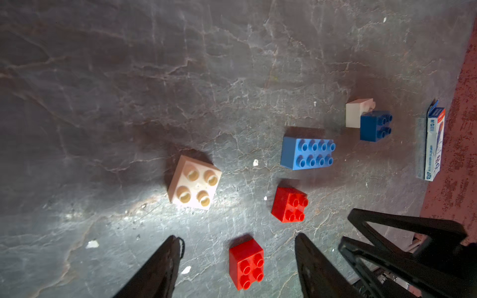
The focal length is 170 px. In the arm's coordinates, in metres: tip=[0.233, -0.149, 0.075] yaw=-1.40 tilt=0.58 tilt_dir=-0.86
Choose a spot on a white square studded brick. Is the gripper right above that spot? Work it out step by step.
White square studded brick: at (192, 187)
Spot straight below the gripper: (209, 207)
Gap right in the picture ≈ -0.012 m
Gap up in the picture ≈ 0.017 m
Picture right, in the arm's axes = (cos(yaw), sin(yaw)) = (cos(-1.40), sin(-1.40)) = (0.170, -0.985)
Picture up, in the arm's axes = (-sin(yaw), cos(yaw)) = (0.985, 0.170)
Move = gap right × picture right + gap up × picture up = -0.012 × (0.170, -0.985) + 0.017 × (0.985, 0.170) = (0.015, 0.015) m
Goal = tip + move = (0.233, -0.149) + (0.015, 0.015) = (0.248, -0.134) m
Length of the move = √(0.015² + 0.015²) = 0.021 m
Lined up (within 0.02 m)? 0.021 ≥ 0.02, so no
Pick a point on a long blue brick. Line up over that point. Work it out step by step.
Long blue brick: at (305, 153)
Spot straight below the gripper: (209, 207)
Gap right in the picture ≈ 0.111 m
Gap up in the picture ≈ 0.028 m
Picture right, in the arm's axes = (cos(yaw), sin(yaw)) = (cos(-1.40), sin(-1.40)) = (0.170, -0.985)
Picture up, in the arm's axes = (-sin(yaw), cos(yaw)) = (0.985, 0.170)
Move = gap right × picture right + gap up × picture up = 0.111 × (0.170, -0.985) + 0.028 × (0.985, 0.170) = (0.046, -0.105) m
Goal = tip + move = (0.233, -0.149) + (0.046, -0.105) = (0.279, -0.254) m
Length of the move = √(0.046² + (-0.105)²) = 0.115 m
Lined up to begin with (within 0.02 m)? 0.115 ≥ 0.02, so no
